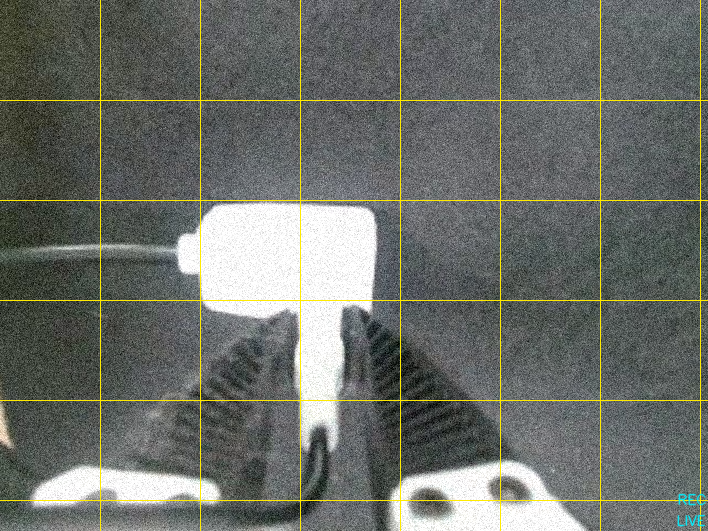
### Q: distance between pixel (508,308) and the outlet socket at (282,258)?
Roughly 72mm.

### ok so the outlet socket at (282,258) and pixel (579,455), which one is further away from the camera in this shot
Pixel (579,455) is more distant.

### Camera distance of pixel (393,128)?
Roughly 132mm.

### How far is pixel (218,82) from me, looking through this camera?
About 135mm from the camera.

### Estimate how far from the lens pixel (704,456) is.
Around 184mm.

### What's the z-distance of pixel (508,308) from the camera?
Maybe 156mm.

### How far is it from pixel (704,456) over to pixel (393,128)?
The distance is about 169mm.

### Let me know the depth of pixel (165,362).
180mm.

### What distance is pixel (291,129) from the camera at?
Around 138mm.

